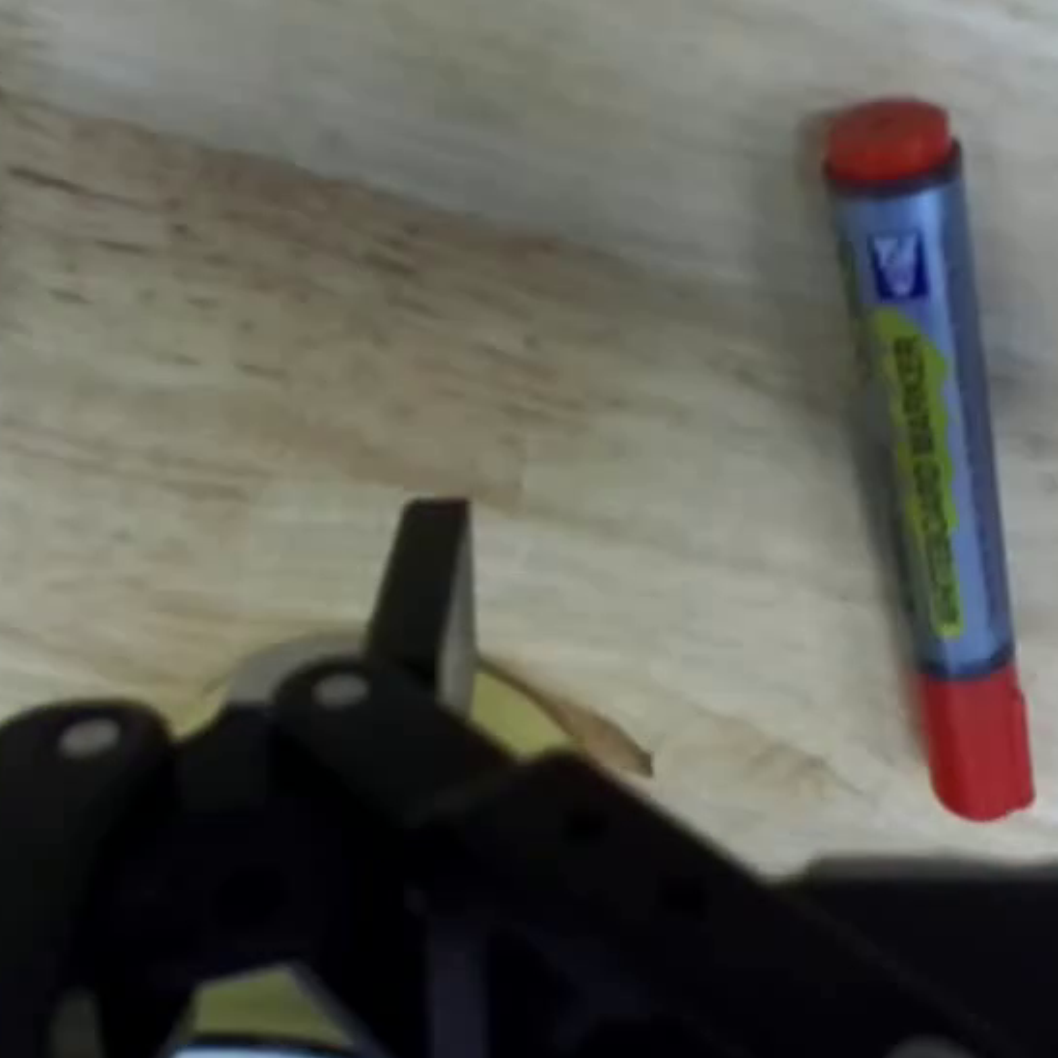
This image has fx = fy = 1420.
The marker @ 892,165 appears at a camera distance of 19.9 centimeters.
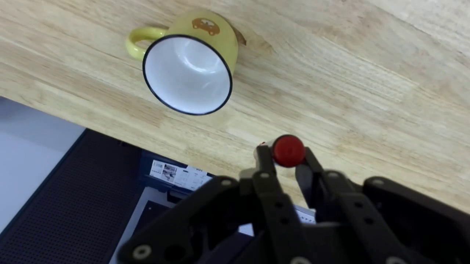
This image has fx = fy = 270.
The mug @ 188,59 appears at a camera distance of 35.5 centimeters.
